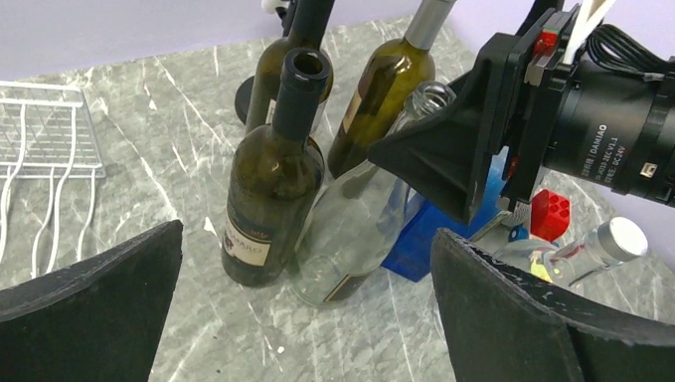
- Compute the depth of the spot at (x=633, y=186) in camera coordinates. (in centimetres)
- 20.1 centimetres.
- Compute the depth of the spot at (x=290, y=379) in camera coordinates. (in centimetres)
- 43.6 centimetres.
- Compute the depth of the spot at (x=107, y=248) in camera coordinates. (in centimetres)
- 45.3 centimetres.
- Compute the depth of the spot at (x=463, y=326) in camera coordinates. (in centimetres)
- 12.2 centimetres.
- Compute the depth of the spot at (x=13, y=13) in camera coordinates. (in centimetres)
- 46.7 centimetres.
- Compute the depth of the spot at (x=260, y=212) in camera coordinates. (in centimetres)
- 33.8 centimetres.
